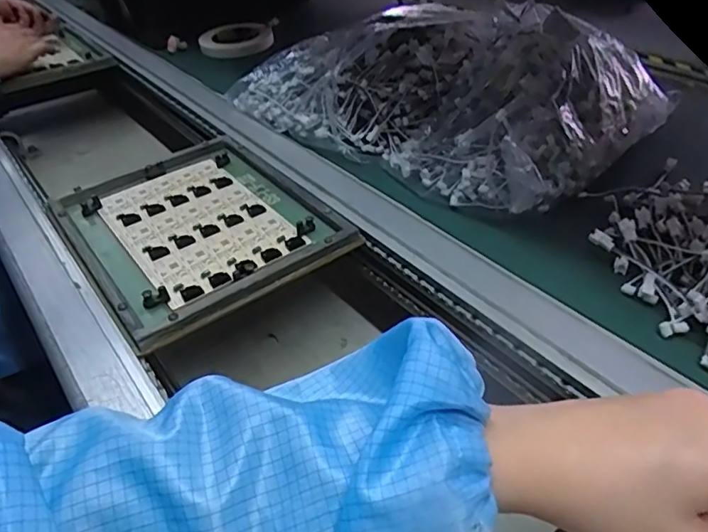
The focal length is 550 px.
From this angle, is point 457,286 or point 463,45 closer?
point 457,286

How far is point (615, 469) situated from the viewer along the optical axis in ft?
0.735

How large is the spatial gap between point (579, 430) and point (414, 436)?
7.3 centimetres

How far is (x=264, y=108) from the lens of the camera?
2.106ft

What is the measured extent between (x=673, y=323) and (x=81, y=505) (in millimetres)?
367

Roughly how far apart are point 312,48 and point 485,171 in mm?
276

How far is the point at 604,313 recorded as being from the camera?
0.411 metres

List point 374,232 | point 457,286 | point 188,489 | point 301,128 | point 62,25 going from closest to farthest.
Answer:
point 188,489 → point 457,286 → point 374,232 → point 301,128 → point 62,25

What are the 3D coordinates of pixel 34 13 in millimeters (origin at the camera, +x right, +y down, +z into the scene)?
(-524, -415, 891)

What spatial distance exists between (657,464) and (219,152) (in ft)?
1.646

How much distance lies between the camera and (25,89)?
89.3 cm

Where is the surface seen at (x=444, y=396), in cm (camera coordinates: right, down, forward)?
(3.7, 5.4, 22.7)

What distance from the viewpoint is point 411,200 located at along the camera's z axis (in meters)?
0.522

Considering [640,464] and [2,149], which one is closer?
[640,464]

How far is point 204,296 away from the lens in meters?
0.425

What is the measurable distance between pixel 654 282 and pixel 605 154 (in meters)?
0.133

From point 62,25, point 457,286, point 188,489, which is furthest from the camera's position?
point 62,25

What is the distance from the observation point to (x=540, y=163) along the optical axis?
48.5 centimetres

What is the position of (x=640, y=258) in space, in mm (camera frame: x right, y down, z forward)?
(214, -6, 416)

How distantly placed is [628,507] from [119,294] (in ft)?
1.172

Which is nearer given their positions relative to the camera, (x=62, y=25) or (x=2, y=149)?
(x=2, y=149)

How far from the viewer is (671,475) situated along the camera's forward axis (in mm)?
219

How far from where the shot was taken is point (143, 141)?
0.900 meters
